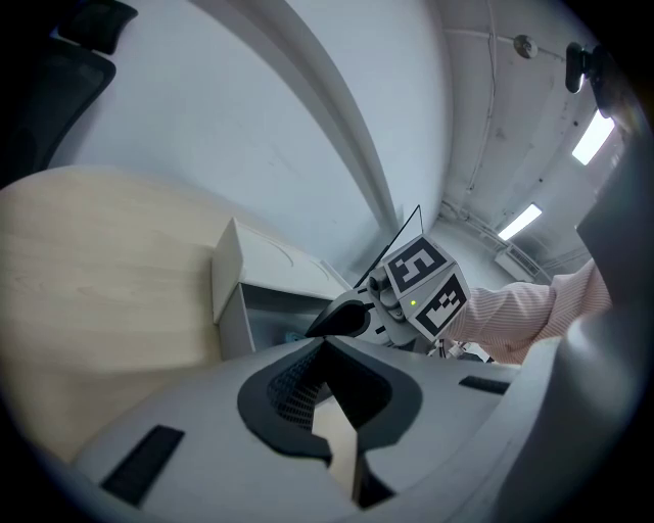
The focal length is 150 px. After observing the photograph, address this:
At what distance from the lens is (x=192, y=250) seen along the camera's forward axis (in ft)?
0.708

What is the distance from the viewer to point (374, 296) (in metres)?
0.189

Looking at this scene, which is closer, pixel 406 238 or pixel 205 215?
pixel 205 215

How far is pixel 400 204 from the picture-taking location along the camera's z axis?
4.777 ft

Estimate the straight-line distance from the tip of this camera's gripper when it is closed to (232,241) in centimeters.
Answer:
15.3

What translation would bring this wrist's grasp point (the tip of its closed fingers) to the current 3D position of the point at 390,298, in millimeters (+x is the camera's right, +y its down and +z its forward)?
(67, -7, 56)

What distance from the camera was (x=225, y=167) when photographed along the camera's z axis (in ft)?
1.728

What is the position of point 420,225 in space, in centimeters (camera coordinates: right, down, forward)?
(120.0, -41.8, 174.8)

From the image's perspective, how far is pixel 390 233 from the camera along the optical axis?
2.196 meters

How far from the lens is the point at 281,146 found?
0.622 meters

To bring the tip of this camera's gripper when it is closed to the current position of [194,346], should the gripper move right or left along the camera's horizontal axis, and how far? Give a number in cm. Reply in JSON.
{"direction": "left", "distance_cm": 13.5}

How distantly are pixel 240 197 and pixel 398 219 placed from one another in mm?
1571

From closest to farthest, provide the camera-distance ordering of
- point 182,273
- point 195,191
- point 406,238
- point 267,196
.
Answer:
point 182,273, point 195,191, point 267,196, point 406,238

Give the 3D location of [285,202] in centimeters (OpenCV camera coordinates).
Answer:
(-22.7, -31.7, 83.5)

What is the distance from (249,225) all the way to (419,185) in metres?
1.827

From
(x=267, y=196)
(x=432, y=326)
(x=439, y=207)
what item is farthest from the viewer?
(x=439, y=207)

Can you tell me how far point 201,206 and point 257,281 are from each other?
1.394 ft

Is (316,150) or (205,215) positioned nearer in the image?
(205,215)

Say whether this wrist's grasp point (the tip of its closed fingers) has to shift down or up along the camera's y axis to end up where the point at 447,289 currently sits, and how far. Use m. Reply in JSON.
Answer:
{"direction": "up", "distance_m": 0.025}

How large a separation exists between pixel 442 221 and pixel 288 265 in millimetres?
4503

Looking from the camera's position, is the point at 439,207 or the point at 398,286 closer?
the point at 398,286

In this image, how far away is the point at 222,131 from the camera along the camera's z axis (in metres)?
0.429

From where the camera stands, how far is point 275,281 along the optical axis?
0.176 meters

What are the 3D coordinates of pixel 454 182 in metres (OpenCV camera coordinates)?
(2.357, -1.394, 2.168)

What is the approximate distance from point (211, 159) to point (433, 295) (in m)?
0.785

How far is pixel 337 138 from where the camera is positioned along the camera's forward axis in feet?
2.510

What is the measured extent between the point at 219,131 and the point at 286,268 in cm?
64.7
